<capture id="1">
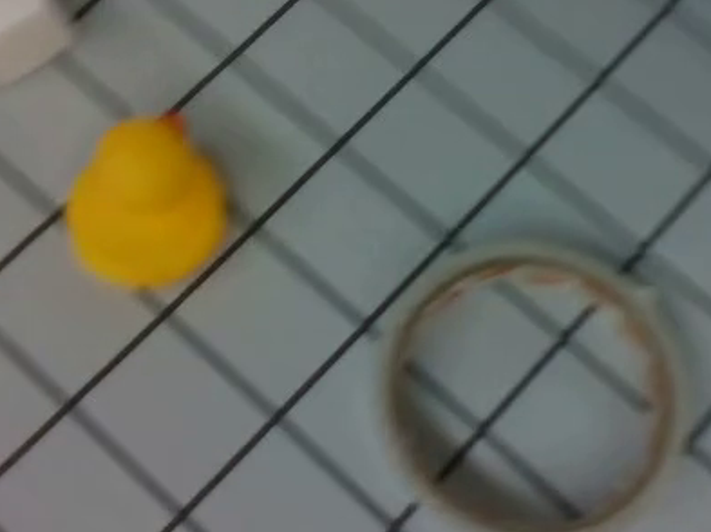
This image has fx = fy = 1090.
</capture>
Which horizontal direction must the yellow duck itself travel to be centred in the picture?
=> Right.
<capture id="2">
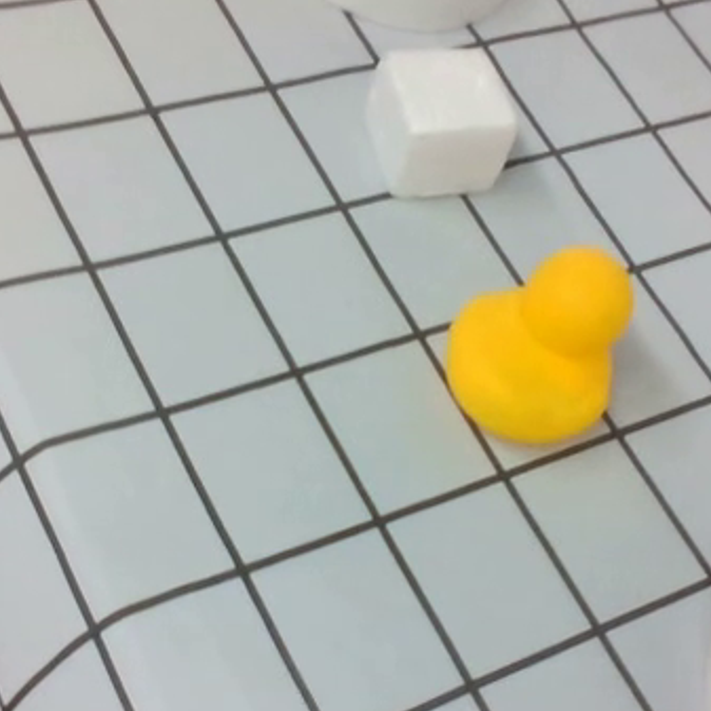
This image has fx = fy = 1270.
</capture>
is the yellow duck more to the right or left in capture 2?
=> Right.
